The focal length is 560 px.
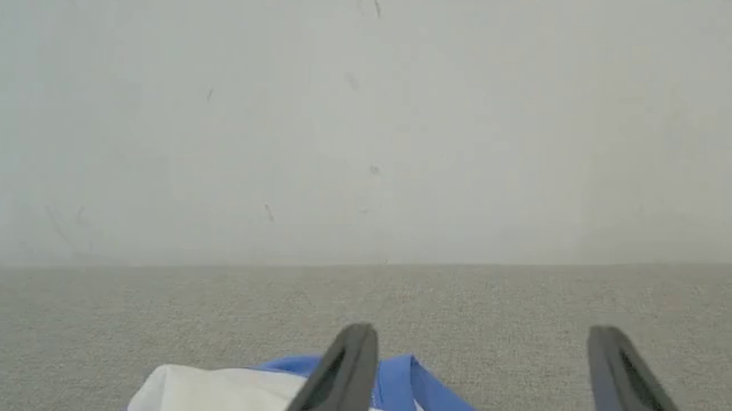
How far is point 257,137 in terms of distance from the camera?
23.81 inches

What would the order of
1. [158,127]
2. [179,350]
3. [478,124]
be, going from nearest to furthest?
[179,350], [478,124], [158,127]

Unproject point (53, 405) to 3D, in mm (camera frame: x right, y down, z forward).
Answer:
(-177, 116, 344)

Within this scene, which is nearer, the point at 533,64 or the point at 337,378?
the point at 337,378

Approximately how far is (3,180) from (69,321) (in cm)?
34.3

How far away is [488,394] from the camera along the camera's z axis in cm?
29.6

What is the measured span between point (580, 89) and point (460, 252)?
21.3cm

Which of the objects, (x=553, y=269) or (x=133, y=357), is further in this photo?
(x=553, y=269)

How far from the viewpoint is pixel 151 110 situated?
0.62m

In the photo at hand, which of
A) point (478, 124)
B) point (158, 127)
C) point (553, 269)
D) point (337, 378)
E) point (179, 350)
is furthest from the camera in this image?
point (158, 127)

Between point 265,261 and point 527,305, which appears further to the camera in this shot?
point 265,261

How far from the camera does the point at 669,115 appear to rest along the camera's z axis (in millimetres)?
483

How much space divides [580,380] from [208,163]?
461mm

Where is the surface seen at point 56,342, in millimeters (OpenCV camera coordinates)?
(-206, 95, 412)

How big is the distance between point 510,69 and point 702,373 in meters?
0.32

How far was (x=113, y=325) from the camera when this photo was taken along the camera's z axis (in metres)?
0.43

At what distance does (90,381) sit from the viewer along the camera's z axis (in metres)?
0.36

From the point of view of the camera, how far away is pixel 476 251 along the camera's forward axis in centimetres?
59.7

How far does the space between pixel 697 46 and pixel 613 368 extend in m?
0.47

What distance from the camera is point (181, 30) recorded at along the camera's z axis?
57.6 cm

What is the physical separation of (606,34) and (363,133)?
0.25 meters

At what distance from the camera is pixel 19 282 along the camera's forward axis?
544 millimetres

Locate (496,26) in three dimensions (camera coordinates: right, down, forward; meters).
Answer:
(0.114, -0.158, 0.496)
